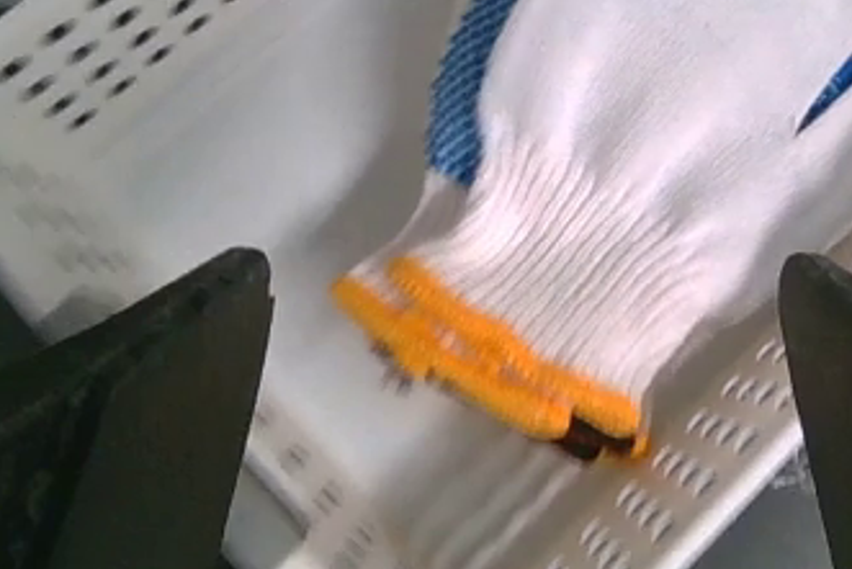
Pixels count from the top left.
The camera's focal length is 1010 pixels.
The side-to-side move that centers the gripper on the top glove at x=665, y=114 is 3.8 centimetres right.
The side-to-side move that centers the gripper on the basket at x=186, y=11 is 10.3 centimetres left.
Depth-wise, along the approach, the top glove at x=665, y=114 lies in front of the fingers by 10.9 centimetres.
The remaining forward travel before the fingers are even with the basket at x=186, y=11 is 14.3 centimetres.
